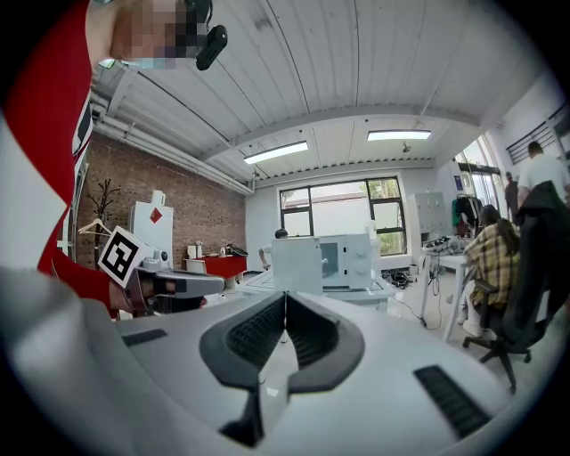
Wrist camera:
Q: I'm trying to tell which is farther from the camera, point (279,113) or point (252,271).
A: Point (252,271)
Q: From the camera's viewpoint, is point (182,174) closer in than point (279,162)?
A: Yes
Q: Tell me the distance from the viewpoint to point (375,131). A rough figure will do.
A: 1.6 m
Q: Give me the direct distance from point (351,202) to point (375,131). A rough figure will do.
A: 2.1 m
Q: depth of point (390,204)
A rough figure will do.
A: 3.2 m
Q: From the camera, how far is point (351,202)? A rough figure will do.
A: 3.5 m
Q: How far apart, point to point, are point (279,113) and point (182,174)? A rough figure will do.
A: 2.2 m
